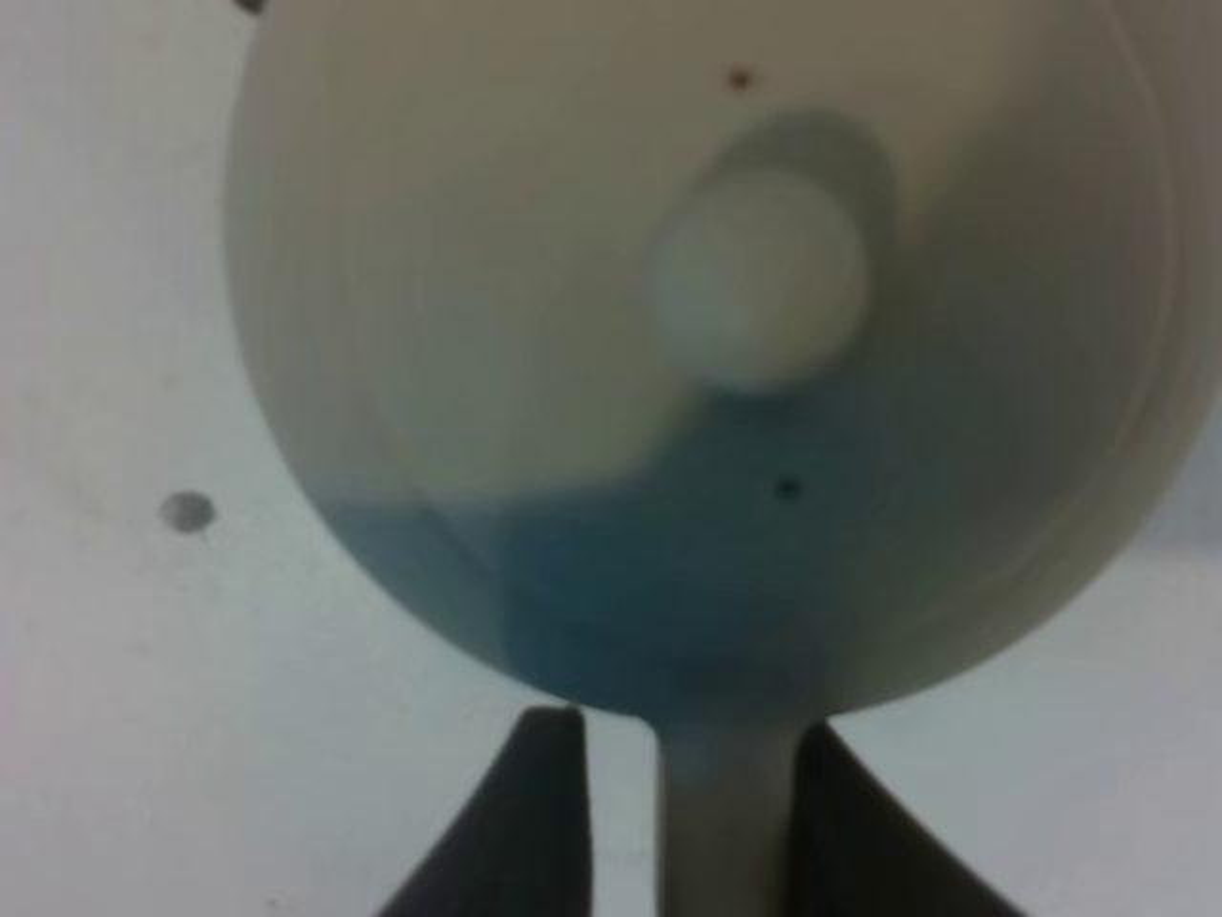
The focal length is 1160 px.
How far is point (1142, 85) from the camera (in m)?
0.139
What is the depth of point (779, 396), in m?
0.152
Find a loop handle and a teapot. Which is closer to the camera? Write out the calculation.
Loop handle: pixel (726, 841), depth: about 10.6 cm
Teapot: pixel (573, 287), depth: about 14.9 cm
Comparison: 10.6 < 14.9
Closer to the camera: loop handle
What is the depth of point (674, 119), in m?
0.141
